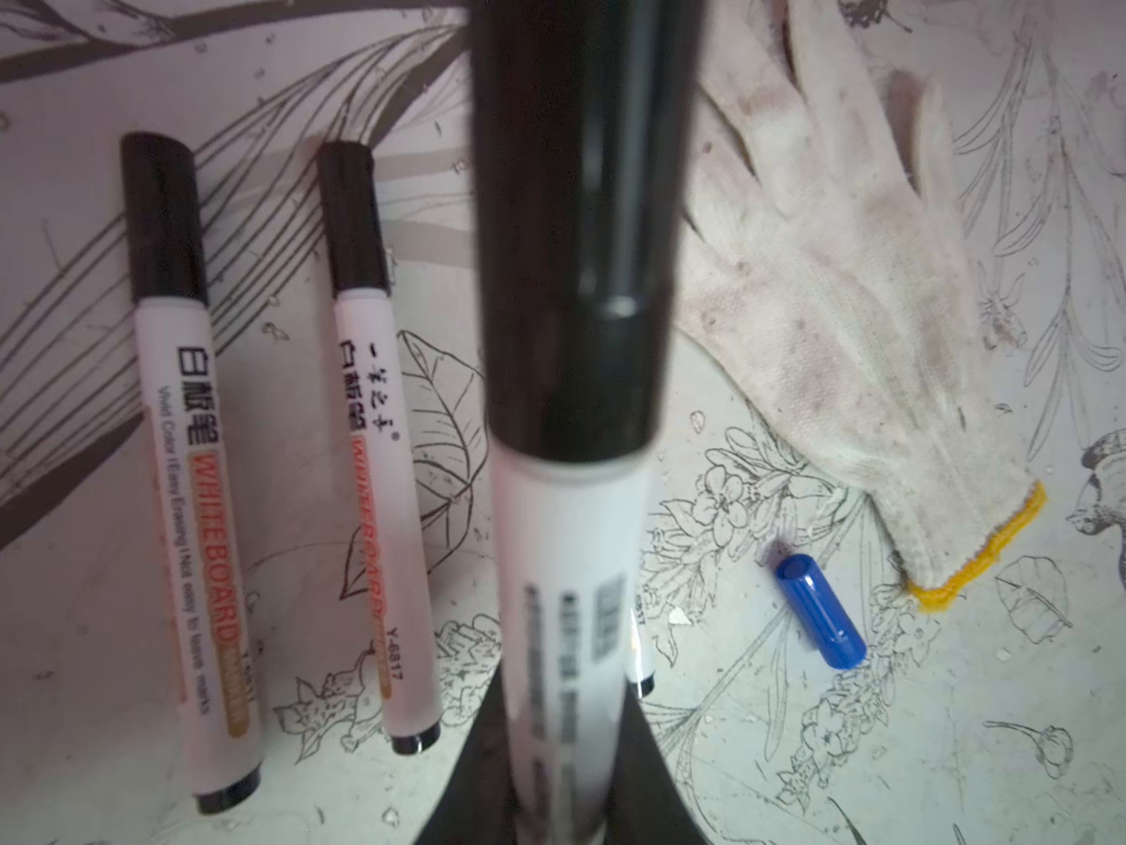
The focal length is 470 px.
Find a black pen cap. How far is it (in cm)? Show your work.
Pixel: (160, 201)
Opposite edges: (155, 133), (169, 295)
Apparent size = √((169 - 155)² + (295 - 133)²) = 163 px
Real size ≈ 3.4 cm
Depth = focal length · real size / apparent size = 470 · 3.4 / 163 = 9.8 cm
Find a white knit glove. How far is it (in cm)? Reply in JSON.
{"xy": [827, 294], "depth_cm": 16.5}
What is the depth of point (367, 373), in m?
0.11
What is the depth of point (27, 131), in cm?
10.5
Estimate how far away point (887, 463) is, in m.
0.16
